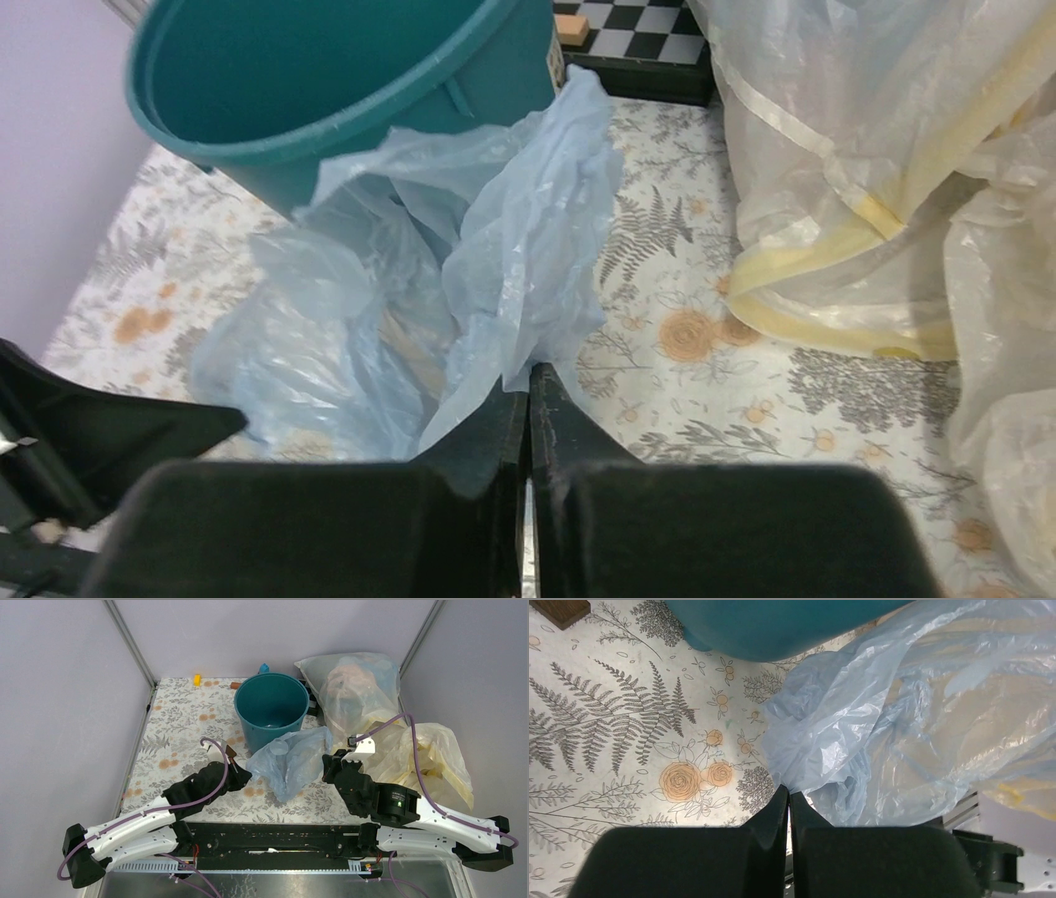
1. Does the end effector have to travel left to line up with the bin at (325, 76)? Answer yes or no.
Yes.
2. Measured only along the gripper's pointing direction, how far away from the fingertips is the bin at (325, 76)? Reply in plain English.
317mm or so.
